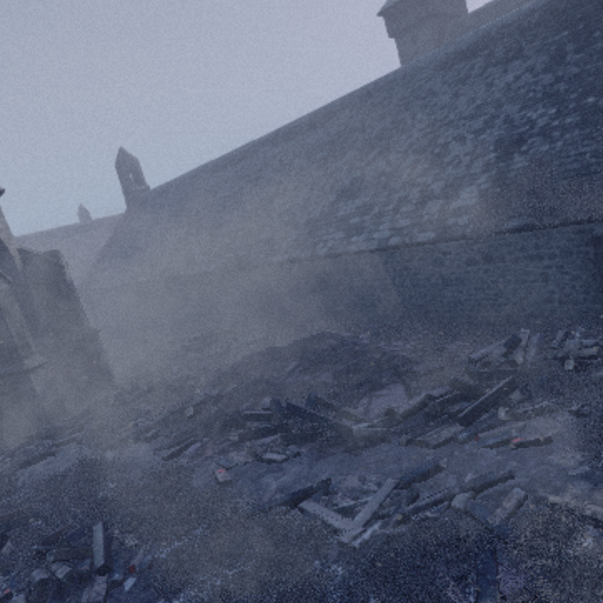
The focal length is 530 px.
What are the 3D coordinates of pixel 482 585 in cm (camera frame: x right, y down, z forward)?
(202, 314, 564)

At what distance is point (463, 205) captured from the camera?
14511 millimetres

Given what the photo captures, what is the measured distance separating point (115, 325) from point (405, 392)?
33.7 meters

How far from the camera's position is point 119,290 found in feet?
129

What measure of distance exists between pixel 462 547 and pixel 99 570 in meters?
5.60

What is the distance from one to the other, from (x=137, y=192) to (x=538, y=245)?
40686 millimetres

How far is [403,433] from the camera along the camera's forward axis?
32.8 feet

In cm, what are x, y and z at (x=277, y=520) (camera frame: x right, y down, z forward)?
(-31, 335, 827)

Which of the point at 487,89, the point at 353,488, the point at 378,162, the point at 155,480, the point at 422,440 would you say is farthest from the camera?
the point at 378,162

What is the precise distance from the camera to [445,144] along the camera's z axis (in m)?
16.6

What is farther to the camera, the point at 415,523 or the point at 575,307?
the point at 575,307

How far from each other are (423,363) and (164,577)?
7066 mm

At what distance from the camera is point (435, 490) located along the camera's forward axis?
7.95 meters

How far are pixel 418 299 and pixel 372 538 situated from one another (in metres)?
10.1

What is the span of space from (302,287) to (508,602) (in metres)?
16.4

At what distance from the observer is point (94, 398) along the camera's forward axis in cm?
1917

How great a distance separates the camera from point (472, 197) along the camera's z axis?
14.4 m

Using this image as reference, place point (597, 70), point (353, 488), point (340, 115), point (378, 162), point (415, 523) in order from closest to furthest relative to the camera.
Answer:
1. point (415, 523)
2. point (353, 488)
3. point (597, 70)
4. point (378, 162)
5. point (340, 115)

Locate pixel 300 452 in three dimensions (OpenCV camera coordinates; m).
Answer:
(0.06, 3.06, 10.91)

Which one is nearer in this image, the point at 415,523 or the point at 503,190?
the point at 415,523

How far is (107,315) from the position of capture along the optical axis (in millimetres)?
43547

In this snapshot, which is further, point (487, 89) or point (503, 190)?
point (487, 89)

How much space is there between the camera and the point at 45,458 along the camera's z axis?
50.5 ft
